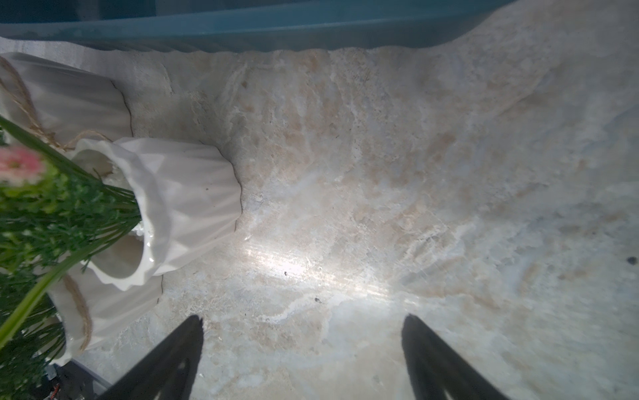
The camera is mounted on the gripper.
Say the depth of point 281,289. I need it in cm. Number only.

20

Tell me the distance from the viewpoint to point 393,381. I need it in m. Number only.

0.18

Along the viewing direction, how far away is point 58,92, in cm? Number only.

18

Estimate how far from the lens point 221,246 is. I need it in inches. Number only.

8

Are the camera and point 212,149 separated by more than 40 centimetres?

No.

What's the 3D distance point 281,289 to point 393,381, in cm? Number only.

12

